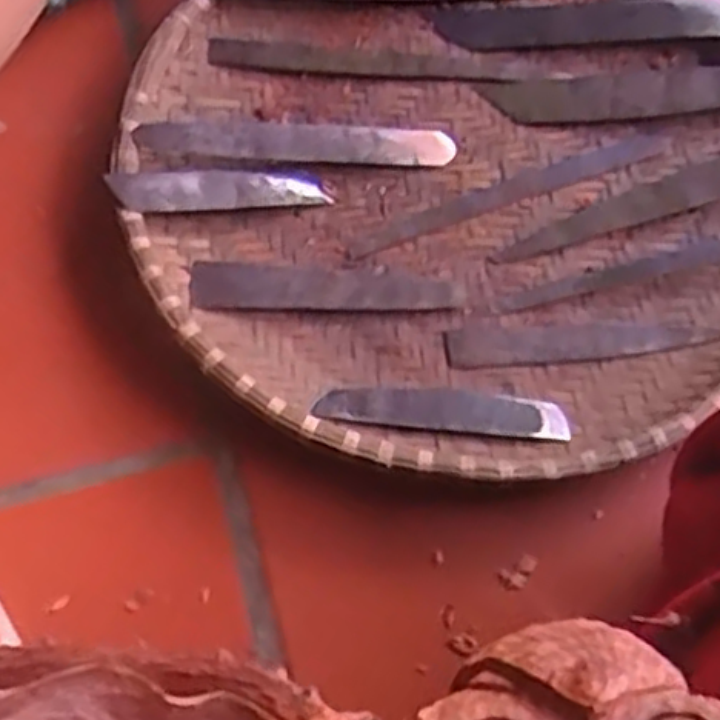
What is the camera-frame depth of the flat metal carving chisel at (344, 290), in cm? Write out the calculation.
Edges: (190, 286), (457, 286)
Physical size across the line of sight ≈ 13.0 cm
Apparent size = 457 − 190 = 267 px
Focal length ≈ 960 px
Distance from the camera = focal length × physical size / apparent size = 960 × 13.0 / 267 = 46.7 cm
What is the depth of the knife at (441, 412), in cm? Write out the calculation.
Edges: (316, 400), (568, 421)
Physical size across the line of sight ≈ 11.5 cm
Apparent size = √((568 − 316)² + (421 − 400)²) = 253 px
Distance from the camera = focal length × physical size / apparent size = 960 × 11.5 / 253 = 43.6 cm
